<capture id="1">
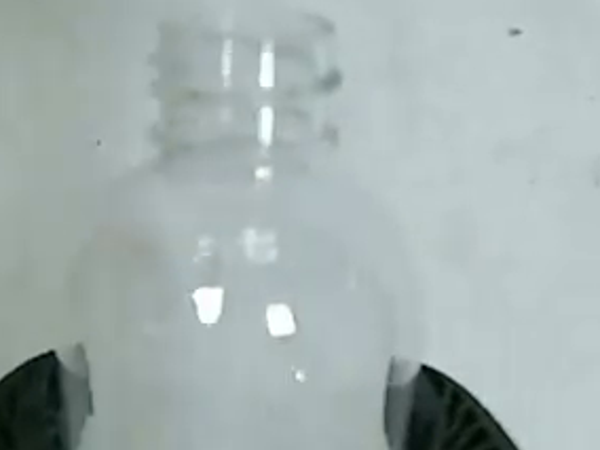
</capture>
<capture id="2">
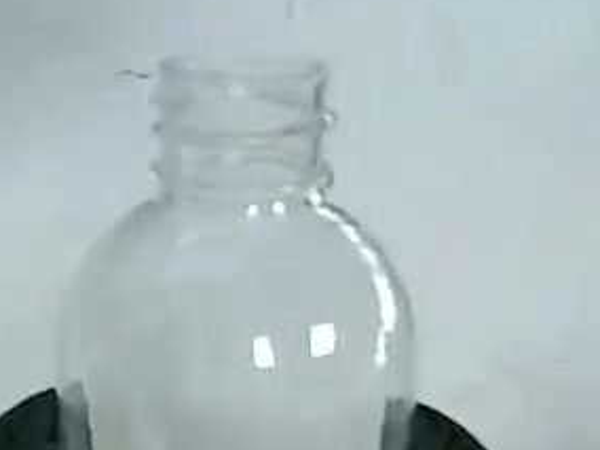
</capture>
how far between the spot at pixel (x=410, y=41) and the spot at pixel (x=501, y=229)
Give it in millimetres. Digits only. 129
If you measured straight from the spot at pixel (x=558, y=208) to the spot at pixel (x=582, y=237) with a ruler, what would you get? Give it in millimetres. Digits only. 18
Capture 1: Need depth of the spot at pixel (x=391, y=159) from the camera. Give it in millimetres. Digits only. 197
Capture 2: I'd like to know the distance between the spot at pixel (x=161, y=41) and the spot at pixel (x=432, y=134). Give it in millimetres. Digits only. 120
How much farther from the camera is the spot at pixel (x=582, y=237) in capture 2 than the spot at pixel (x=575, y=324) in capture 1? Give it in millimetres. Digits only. 170
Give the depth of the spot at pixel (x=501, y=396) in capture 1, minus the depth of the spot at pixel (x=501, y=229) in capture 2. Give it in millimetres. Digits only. -156
